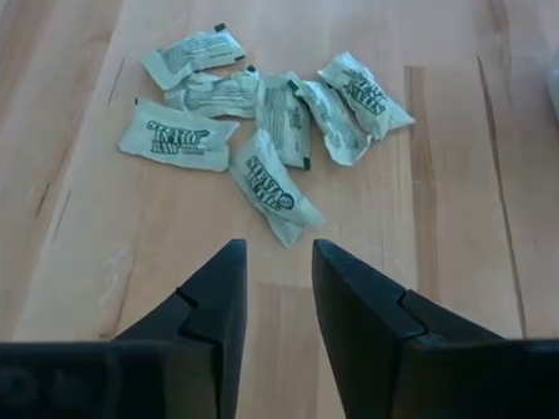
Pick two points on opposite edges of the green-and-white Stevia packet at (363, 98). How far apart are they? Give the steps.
Real size ≈ 1.9 cm
Endpoints: (352, 109), (378, 86)
Size in the image = sqrt((378 - 352)^2 + (109 - 86)^2) = 35 px
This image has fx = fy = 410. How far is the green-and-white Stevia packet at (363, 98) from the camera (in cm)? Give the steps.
Distance from the camera = focal length * real size / size in the image = 410 * 1.9 / 35 = 22.3 cm
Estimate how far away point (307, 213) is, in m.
0.183
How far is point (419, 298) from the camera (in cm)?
7.4
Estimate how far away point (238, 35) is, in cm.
24.5
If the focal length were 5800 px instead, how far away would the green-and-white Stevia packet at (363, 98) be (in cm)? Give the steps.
Distance from the camera = focal length * real size / size in the image = 5800 * 1.9 / 35 = 314.9 cm
